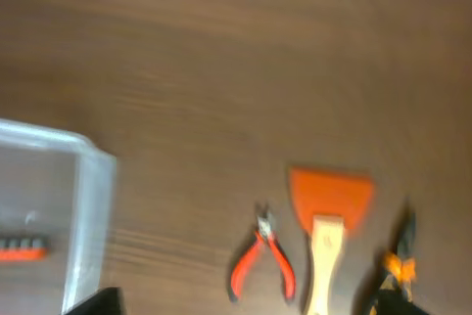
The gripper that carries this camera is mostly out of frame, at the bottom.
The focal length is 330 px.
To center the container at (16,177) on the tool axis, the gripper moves 25.7cm left and 7.6cm down.
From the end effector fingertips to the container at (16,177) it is 37.6cm.
